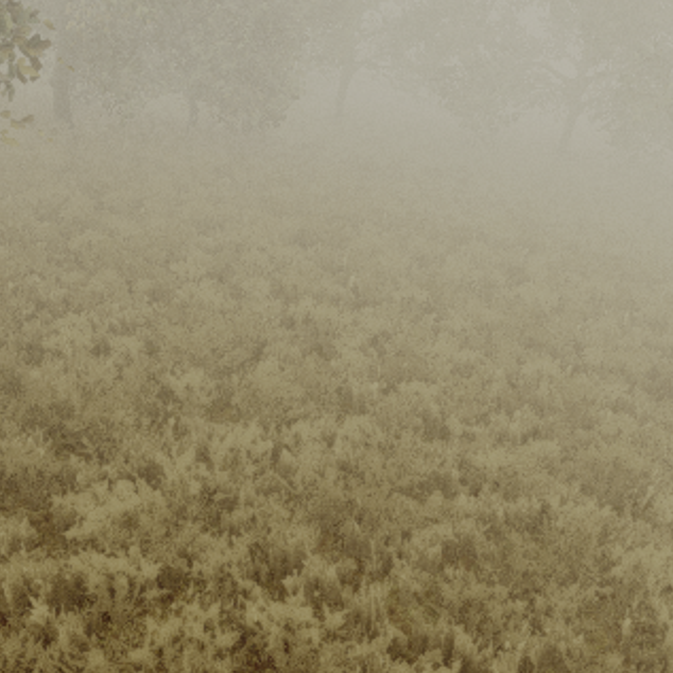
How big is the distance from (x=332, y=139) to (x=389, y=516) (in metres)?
20.1

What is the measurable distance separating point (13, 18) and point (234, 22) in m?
9.66

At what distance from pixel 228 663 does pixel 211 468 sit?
89.5 inches

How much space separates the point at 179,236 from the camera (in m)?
11.8

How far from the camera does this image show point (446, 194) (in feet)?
57.6

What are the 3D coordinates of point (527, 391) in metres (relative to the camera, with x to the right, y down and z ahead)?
(2.40, 0.68, 8.34)

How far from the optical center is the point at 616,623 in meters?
5.20

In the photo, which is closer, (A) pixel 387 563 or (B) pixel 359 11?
(A) pixel 387 563

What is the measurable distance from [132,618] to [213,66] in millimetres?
18591

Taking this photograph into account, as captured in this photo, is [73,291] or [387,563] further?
[73,291]

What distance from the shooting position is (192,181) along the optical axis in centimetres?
1566

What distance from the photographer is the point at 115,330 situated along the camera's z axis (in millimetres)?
8867

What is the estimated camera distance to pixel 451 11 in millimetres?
24622

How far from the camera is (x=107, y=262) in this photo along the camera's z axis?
1041 centimetres

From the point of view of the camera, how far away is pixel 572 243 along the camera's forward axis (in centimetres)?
1484

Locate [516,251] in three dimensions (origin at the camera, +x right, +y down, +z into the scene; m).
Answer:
(3.52, -1.65, 12.98)

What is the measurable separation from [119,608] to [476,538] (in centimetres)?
280

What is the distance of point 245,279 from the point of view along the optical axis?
10.7m

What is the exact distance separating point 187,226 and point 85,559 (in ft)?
30.3

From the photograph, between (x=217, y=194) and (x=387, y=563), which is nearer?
(x=387, y=563)

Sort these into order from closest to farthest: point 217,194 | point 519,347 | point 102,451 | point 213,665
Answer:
point 213,665 → point 102,451 → point 519,347 → point 217,194

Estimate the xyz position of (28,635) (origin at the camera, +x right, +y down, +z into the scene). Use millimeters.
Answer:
(-1919, 1878, 4385)

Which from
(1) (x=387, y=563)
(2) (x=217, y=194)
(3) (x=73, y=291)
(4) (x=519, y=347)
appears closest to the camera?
(1) (x=387, y=563)
